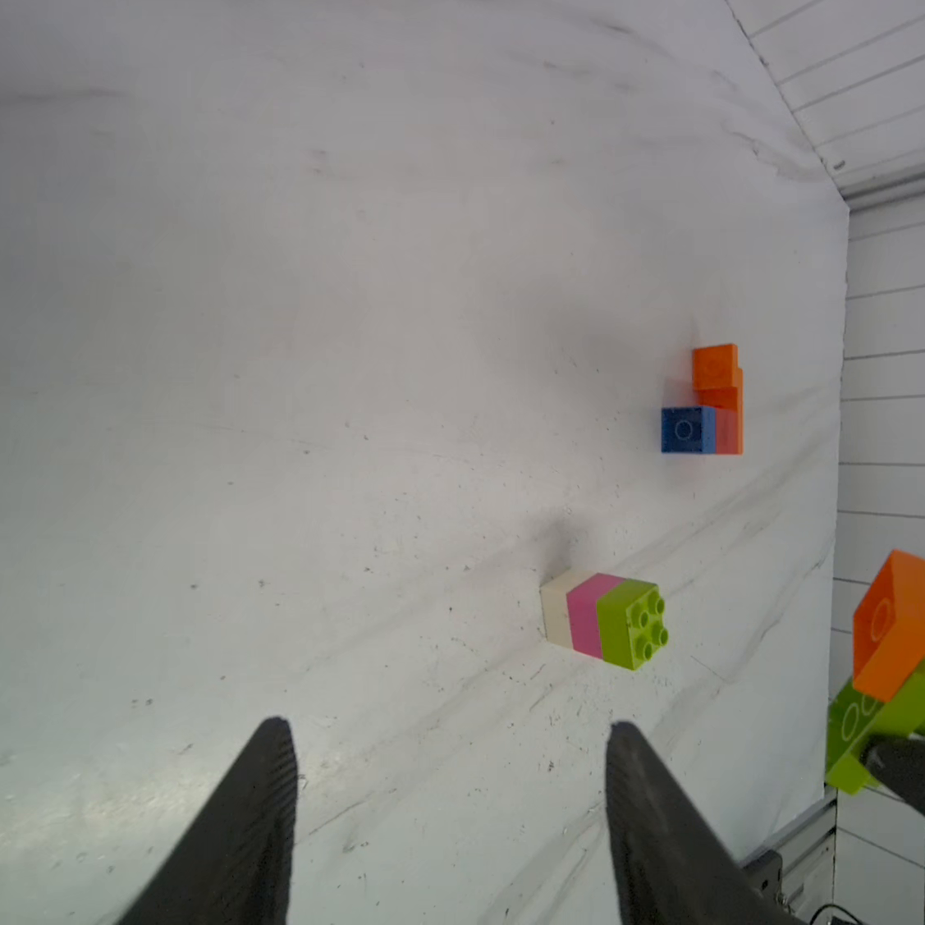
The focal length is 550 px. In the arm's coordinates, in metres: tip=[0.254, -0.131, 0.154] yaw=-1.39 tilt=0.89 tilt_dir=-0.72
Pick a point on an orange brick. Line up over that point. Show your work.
Orange brick: at (899, 632)
Going straight down, the gripper lands at: (188, 597)
Gap right in the picture ≈ 0.138 m
Gap up in the picture ≈ -0.001 m
Picture right, in the arm's axes = (cos(yaw), sin(yaw)) = (cos(-1.39), sin(-1.39)) = (0.180, -0.984)
Picture up, in the arm's axes = (-sin(yaw), cos(yaw)) = (0.984, 0.180)
Move = gap right × picture right + gap up × picture up = 0.138 × (0.180, -0.984) + (-0.001) × (0.984, 0.180) = (0.024, -0.136) m
Target = tip + move = (0.254, -0.131) + (0.024, -0.136) = (0.278, -0.267) m
Length of the move = √(0.024² + (-0.136)²) = 0.138 m
Lined up to begin with (within 0.02 m)? 0.138 ≥ 0.02, so no
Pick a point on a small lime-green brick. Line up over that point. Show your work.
Small lime-green brick: at (630, 608)
Going straight down, the gripper lands at: (188, 597)
Gap right in the picture ≈ 0.191 m
Gap up in the picture ≈ -0.026 m
Picture right, in the arm's axes = (cos(yaw), sin(yaw)) = (cos(-1.39), sin(-1.39)) = (0.180, -0.984)
Picture up, in the arm's axes = (-sin(yaw), cos(yaw)) = (0.984, 0.180)
Move = gap right × picture right + gap up × picture up = 0.191 × (0.180, -0.984) + (-0.026) × (0.984, 0.180) = (0.009, -0.193) m
Target = tip + move = (0.254, -0.131) + (0.009, -0.193) = (0.263, -0.324) m
Length of the move = √(0.009² + (-0.193)²) = 0.193 m
Lined up to begin with (within 0.02 m)? 0.193 ≥ 0.02, so no
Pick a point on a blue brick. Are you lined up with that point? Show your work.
Blue brick: at (685, 423)
Going straight down, the gripper lands at: (188, 597)
Gap right in the picture ≈ 0.335 m
Gap up in the picture ≈ 0.068 m
Picture right, in the arm's axes = (cos(yaw), sin(yaw)) = (cos(-1.39), sin(-1.39)) = (0.180, -0.984)
Picture up, in the arm's axes = (-sin(yaw), cos(yaw)) = (0.984, 0.180)
Move = gap right × picture right + gap up × picture up = 0.335 × (0.180, -0.984) + 0.068 × (0.984, 0.180) = (0.127, -0.317) m
Target = tip + move = (0.254, -0.131) + (0.127, -0.317) = (0.381, -0.448) m
Length of the move = √(0.127² + (-0.317)²) = 0.341 m
Lined up (within 0.02 m)? 0.341 ≥ 0.02, so no
